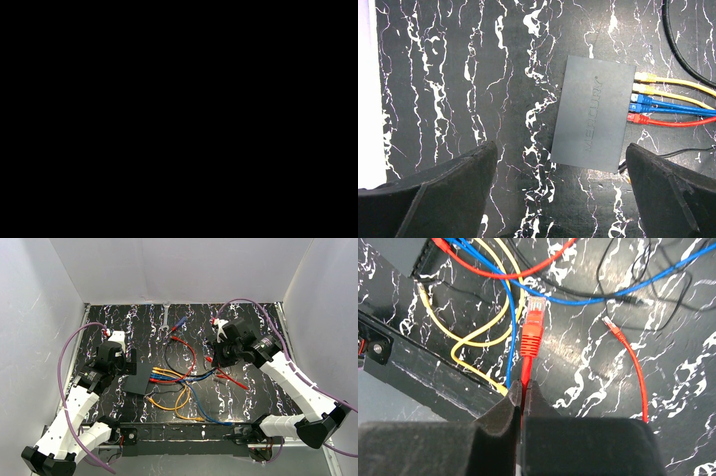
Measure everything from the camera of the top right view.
### Whats the length of the switch at column 576, row 124
Answer in metres. Digits only.
0.156

### Does the switch at column 576, row 124 surpass 0.055 meters in width? Answer yes or no.
Yes.

### If I'm looking through this camera, how far away is the switch at column 576, row 124, in metres? Digits only.
0.310

